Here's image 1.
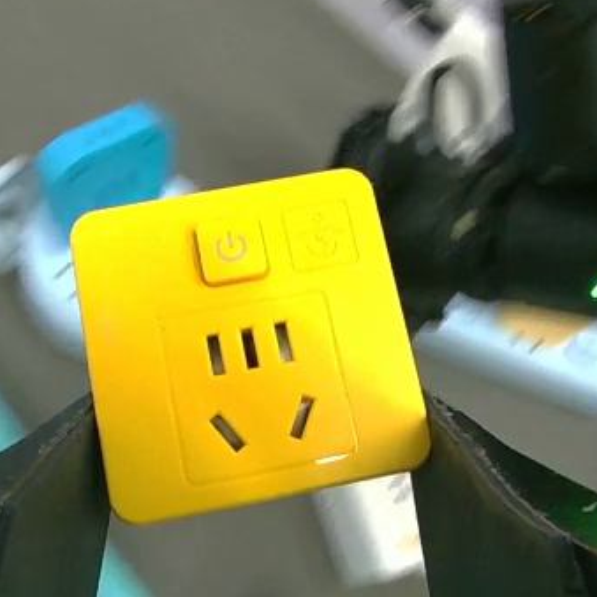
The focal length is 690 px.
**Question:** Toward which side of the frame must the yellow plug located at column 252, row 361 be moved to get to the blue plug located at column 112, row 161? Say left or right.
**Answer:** left

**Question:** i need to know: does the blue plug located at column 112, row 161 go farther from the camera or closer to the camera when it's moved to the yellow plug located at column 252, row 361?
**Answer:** closer

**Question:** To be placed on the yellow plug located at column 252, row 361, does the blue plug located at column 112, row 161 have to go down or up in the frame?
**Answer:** down

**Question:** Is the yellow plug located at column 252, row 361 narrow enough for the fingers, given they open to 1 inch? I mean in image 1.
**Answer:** no

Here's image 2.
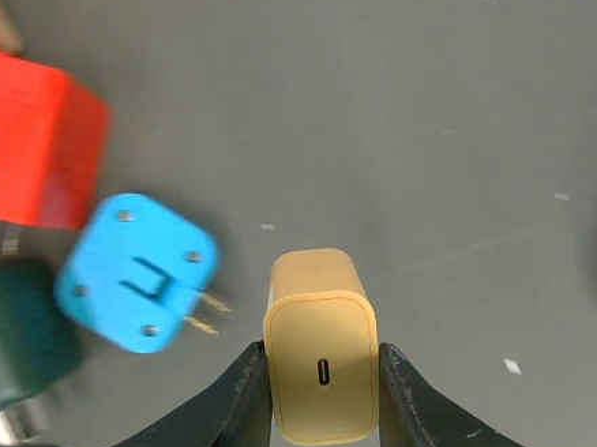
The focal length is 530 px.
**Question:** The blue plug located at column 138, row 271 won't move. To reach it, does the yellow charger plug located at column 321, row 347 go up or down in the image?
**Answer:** up

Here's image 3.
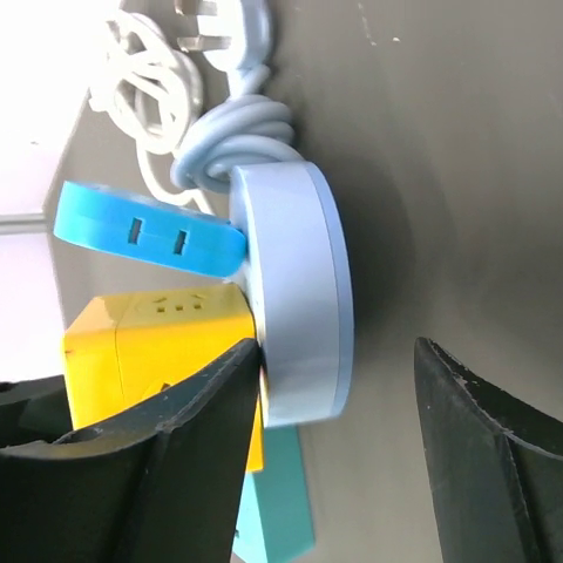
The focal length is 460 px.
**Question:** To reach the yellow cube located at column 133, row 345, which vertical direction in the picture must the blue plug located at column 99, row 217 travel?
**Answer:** down

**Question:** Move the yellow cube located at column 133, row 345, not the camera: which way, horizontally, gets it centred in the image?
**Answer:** right

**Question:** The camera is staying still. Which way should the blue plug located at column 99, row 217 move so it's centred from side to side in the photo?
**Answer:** right

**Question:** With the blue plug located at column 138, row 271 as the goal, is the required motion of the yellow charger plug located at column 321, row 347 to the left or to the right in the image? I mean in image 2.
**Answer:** left

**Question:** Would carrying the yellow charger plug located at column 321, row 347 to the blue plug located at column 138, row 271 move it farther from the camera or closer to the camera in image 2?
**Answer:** farther

